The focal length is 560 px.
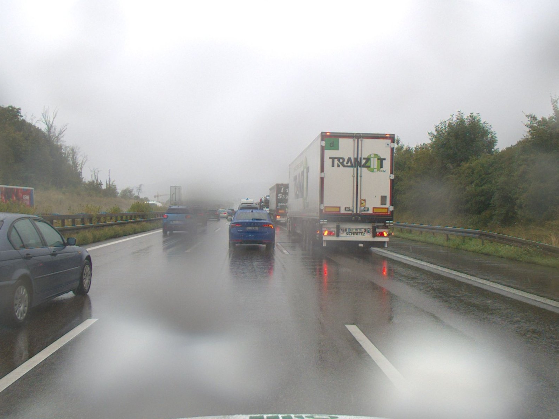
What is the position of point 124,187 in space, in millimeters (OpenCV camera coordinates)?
(-17276, -2342, 62496)

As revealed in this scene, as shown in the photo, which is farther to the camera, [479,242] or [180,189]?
[180,189]

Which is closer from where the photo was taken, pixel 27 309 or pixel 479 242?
pixel 27 309

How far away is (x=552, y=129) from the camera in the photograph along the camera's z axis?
25.4 m

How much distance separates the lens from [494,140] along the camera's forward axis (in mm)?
36741

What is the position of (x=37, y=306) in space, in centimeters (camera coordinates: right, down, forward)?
(-279, 107, 642)

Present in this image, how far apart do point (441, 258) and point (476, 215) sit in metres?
14.4

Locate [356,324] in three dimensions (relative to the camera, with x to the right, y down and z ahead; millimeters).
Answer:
(1015, 1452, 7491)

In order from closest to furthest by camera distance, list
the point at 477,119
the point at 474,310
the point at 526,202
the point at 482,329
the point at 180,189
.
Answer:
the point at 482,329
the point at 474,310
the point at 526,202
the point at 477,119
the point at 180,189

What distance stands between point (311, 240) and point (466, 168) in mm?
18425

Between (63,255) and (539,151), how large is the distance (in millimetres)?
23617

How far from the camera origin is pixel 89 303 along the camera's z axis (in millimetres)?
9260

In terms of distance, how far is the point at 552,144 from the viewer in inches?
1021

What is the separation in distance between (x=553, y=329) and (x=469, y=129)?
3135 centimetres

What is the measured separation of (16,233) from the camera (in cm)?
769

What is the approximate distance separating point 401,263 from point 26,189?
40595 mm

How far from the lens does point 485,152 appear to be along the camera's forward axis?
36758 millimetres

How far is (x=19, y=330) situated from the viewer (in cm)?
646

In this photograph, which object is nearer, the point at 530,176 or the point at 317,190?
the point at 317,190

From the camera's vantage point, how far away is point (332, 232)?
19.5 meters

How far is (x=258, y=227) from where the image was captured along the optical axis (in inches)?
807

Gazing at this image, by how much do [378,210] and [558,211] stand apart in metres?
9.64

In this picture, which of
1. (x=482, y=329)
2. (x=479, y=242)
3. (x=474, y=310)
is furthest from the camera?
(x=479, y=242)
